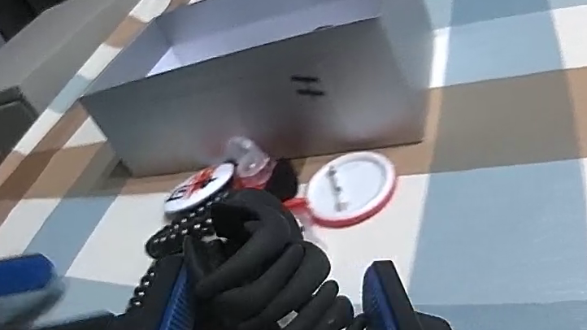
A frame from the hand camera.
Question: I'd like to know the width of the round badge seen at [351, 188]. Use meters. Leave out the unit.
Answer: 0.040

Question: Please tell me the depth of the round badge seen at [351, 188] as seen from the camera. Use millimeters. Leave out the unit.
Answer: 210

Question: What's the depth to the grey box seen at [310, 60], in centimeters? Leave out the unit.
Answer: 20.6

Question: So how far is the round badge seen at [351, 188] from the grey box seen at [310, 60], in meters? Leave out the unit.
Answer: 0.057

